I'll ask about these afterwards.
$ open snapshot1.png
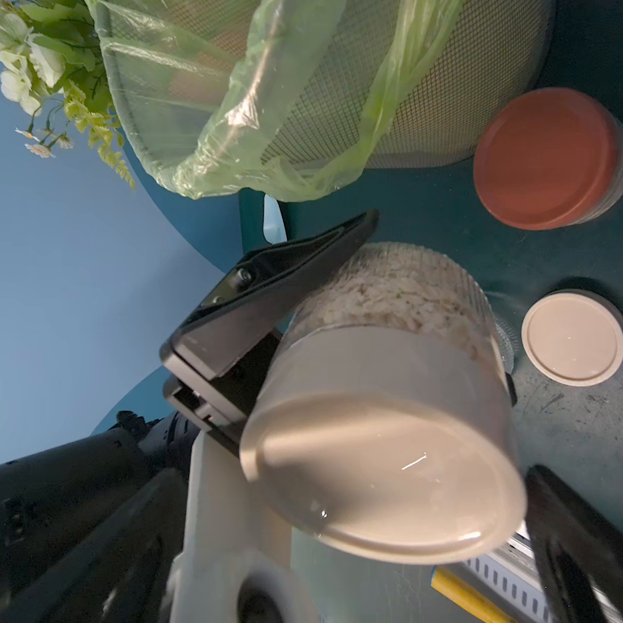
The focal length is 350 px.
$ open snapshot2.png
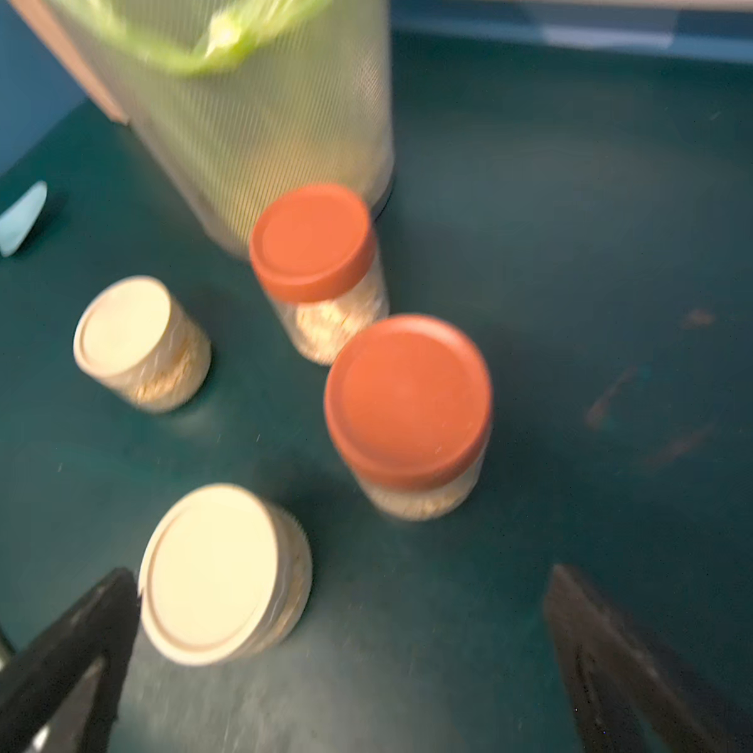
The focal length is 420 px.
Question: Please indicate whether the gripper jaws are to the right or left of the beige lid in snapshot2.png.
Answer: Right

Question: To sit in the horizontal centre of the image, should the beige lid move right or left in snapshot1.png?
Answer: Left

